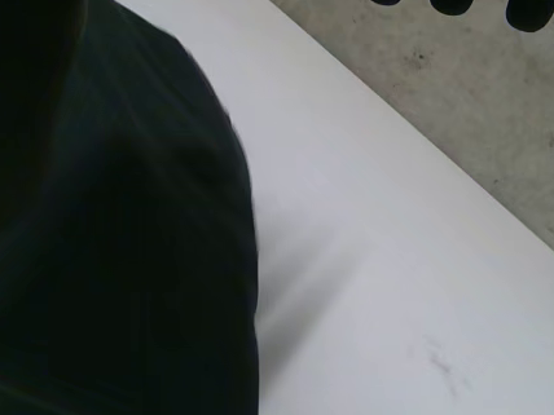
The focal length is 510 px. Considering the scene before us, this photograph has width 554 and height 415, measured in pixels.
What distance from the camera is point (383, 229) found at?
0.449 m

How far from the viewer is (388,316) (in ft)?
1.210

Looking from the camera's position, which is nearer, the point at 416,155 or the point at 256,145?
the point at 256,145

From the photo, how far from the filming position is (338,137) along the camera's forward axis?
0.527 m

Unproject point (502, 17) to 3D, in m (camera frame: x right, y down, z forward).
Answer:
(0.277, -0.234, 0.605)

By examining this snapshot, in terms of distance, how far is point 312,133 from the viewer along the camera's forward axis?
50.0 cm

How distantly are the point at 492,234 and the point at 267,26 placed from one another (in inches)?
14.86

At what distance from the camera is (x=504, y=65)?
62.3 centimetres

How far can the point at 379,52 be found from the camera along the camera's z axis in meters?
0.690

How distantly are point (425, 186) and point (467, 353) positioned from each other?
0.741 ft

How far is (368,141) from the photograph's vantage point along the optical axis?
56.8 cm

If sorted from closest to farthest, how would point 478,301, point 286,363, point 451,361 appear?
point 286,363 → point 451,361 → point 478,301

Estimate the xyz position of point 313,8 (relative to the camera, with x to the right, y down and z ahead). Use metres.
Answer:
(0.053, -0.284, 0.712)

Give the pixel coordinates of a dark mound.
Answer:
[78,268]

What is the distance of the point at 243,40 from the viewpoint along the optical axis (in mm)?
569

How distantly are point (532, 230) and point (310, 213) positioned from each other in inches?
16.58

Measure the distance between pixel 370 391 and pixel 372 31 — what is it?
51.9 centimetres

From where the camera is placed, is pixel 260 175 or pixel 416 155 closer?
pixel 260 175
